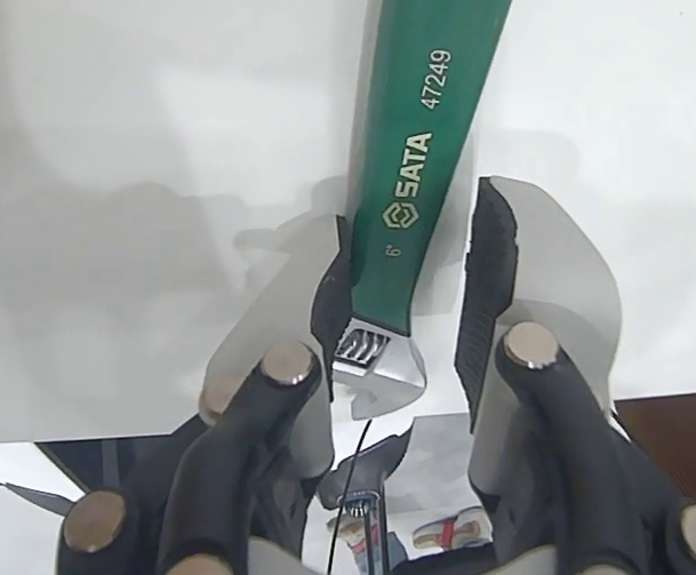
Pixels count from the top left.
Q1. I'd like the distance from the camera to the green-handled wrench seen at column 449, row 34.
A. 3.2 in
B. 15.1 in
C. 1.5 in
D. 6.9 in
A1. A. 3.2 in

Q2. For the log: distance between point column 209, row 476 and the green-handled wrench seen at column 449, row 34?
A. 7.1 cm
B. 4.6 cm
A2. A. 7.1 cm

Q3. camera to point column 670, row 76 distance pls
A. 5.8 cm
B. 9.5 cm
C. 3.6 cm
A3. B. 9.5 cm

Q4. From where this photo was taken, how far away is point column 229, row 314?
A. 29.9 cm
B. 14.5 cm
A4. B. 14.5 cm

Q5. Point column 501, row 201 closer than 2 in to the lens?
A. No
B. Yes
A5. A. No

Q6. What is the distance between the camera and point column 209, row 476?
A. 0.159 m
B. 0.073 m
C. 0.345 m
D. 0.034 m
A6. B. 0.073 m

